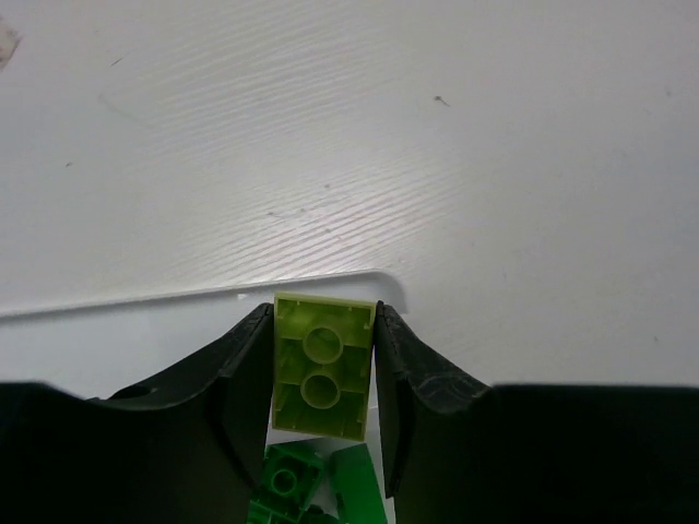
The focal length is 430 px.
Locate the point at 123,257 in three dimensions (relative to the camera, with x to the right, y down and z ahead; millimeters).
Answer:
(-126, -5, 247)

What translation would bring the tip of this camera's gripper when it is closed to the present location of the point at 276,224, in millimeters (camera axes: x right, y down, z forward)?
(-33, -42, 105)

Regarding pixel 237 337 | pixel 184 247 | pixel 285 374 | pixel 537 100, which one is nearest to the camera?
pixel 237 337

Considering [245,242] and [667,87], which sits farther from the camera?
[667,87]

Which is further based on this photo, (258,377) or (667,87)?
(667,87)

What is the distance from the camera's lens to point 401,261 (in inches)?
10.14

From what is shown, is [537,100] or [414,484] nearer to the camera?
[414,484]

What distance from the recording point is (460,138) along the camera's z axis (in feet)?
0.870

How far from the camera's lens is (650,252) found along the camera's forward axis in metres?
0.268

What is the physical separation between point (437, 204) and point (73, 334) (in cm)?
22.5

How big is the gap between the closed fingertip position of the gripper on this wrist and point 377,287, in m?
0.107

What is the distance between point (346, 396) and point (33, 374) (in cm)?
20.2

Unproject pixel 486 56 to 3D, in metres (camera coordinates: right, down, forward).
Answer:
(0.092, -0.133, 0.270)

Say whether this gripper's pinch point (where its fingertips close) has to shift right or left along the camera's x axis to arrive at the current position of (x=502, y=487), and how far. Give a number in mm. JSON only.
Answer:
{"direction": "right", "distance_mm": 20}

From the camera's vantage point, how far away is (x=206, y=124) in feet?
0.837

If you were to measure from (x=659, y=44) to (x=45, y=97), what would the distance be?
1.268 ft

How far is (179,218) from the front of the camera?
0.822 feet

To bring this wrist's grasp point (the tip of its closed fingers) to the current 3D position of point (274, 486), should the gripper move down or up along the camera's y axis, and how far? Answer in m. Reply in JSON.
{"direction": "down", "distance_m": 0.098}

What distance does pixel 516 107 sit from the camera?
0.269 meters

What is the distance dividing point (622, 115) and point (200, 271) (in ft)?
0.926

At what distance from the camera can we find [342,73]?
0.263m

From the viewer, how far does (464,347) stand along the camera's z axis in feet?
0.843

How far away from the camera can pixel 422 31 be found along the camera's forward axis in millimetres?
268

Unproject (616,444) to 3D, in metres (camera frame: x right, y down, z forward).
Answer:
(0.020, 0.013, 0.031)

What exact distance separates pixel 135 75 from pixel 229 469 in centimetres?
24.9

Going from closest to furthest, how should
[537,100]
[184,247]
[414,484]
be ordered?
[414,484], [184,247], [537,100]

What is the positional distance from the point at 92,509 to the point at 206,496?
1.24 inches
